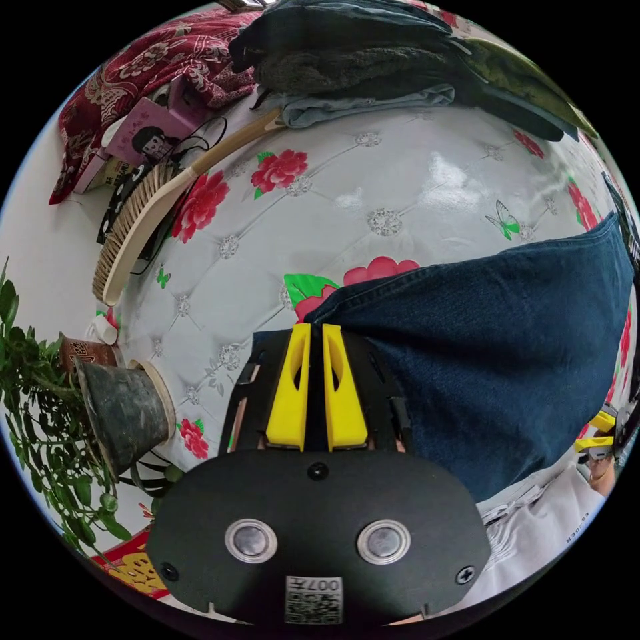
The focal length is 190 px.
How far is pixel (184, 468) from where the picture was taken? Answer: 285mm
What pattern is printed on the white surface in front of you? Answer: Red flowers with green leaves
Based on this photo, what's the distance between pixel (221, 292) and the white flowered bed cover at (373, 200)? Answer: 222mm
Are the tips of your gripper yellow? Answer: Yes, they are yellow.
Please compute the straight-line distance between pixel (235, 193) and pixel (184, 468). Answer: 567mm
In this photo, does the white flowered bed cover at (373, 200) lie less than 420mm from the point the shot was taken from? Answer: Yes
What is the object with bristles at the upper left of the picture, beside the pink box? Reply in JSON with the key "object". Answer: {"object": "long-handled brush"}
